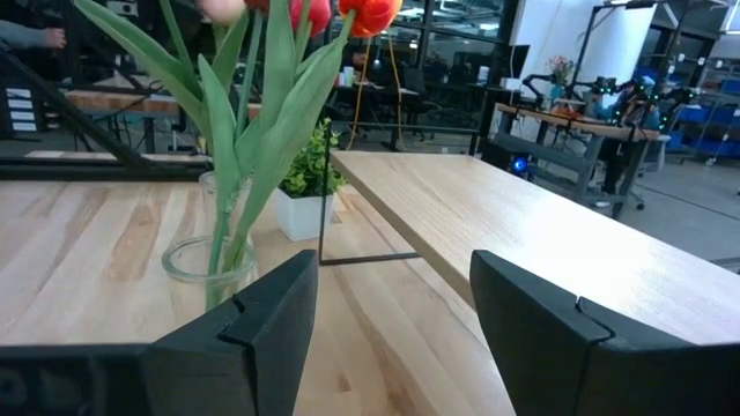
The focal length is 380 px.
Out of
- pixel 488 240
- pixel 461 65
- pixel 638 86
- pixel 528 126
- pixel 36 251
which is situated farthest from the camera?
pixel 461 65

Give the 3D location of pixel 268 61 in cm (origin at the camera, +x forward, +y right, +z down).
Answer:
(19.6, -5.2, -7.5)

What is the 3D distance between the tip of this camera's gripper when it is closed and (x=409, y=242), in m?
0.149

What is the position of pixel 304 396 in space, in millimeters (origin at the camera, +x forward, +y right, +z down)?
(290, -49, 148)

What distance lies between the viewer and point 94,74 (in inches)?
64.95

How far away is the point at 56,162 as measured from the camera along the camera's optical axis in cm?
64.5

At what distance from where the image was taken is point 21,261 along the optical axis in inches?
15.74

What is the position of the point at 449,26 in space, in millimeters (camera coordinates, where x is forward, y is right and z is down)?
(4594, 994, -2206)

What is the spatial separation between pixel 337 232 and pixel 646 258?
0.387 m

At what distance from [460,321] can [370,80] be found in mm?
4062

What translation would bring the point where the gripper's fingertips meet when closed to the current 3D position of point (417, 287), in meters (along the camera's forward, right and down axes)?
(0.345, 0.049, 0.079)

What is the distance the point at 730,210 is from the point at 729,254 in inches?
58.70

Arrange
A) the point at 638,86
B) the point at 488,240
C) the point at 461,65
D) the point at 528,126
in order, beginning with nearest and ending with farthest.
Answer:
the point at 488,240, the point at 638,86, the point at 528,126, the point at 461,65

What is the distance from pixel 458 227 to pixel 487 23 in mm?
5106

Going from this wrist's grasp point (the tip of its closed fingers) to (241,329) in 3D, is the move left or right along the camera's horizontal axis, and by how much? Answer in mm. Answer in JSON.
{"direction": "left", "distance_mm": 32}

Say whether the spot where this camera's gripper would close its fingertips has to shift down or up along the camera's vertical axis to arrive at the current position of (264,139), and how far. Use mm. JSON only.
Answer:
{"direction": "up", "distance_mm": 53}

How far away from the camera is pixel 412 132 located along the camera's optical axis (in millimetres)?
4623

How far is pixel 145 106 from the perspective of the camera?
144.6 cm

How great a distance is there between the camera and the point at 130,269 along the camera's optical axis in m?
0.411

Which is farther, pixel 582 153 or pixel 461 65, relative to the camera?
pixel 461 65

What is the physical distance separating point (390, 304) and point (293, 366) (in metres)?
0.345

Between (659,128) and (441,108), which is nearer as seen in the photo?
(659,128)

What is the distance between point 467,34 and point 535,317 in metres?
5.169

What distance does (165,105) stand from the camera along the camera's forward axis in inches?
57.15

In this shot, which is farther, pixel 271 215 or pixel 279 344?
pixel 271 215

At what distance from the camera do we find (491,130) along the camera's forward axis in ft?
12.155

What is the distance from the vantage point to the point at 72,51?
155.4cm
